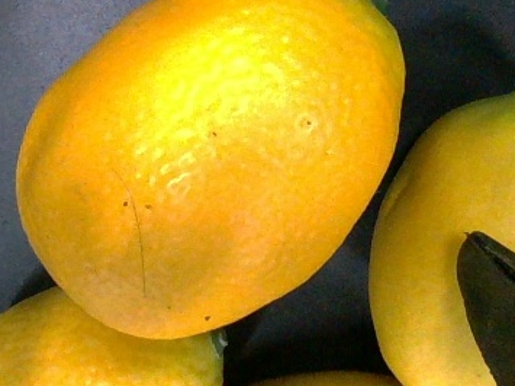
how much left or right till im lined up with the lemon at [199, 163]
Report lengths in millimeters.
Left 4 millimetres.
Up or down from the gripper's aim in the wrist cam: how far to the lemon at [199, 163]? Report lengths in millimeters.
Up 16 millimetres.
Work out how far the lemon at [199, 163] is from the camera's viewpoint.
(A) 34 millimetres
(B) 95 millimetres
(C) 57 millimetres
(B)
